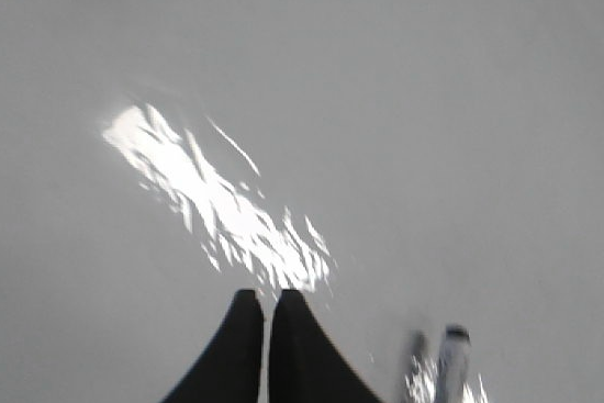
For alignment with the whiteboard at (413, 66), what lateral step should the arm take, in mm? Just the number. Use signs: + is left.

-92

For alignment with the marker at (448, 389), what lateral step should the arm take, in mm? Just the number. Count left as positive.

-109

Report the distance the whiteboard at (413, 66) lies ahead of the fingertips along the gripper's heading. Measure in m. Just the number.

0.239

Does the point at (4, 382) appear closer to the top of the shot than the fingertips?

no

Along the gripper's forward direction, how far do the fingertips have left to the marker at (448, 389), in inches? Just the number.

6.4

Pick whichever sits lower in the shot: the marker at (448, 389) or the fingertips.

the marker at (448, 389)

